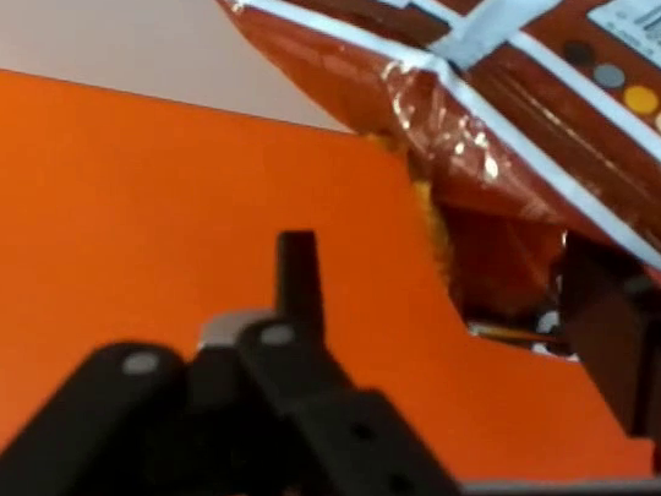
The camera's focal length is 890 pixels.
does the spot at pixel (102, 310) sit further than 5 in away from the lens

yes

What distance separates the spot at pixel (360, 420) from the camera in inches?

It's 3.9 in away.

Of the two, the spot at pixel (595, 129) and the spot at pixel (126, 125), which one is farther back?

I think the spot at pixel (126, 125).

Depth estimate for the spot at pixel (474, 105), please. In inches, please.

6.4 in from the camera.

